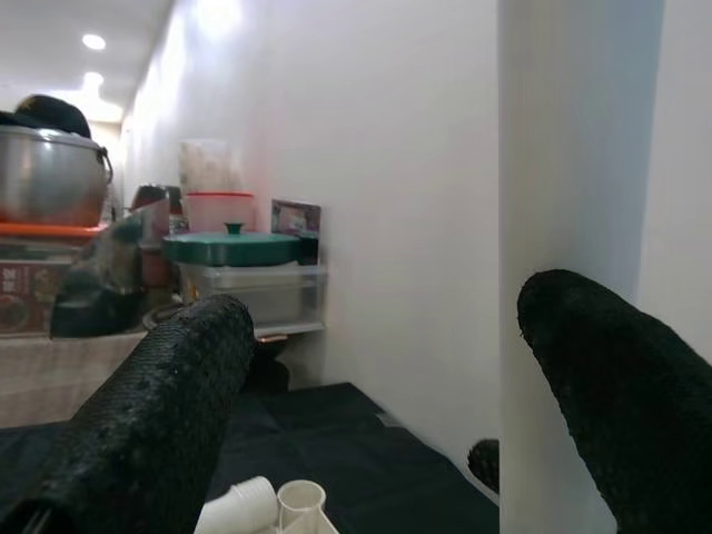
Which one's further back, the surface at (x=552, y=172) or the surface at (x=53, y=249)?
The surface at (x=53, y=249)
The surface at (x=376, y=346) to the surface at (x=552, y=172), how far (millimeters)?
755mm
How far from the surface at (x=621, y=373) is the surface at (x=251, y=513) (millimeters)?
479mm
Report the depth value at the surface at (x=251, y=513). [millimeters]
457mm
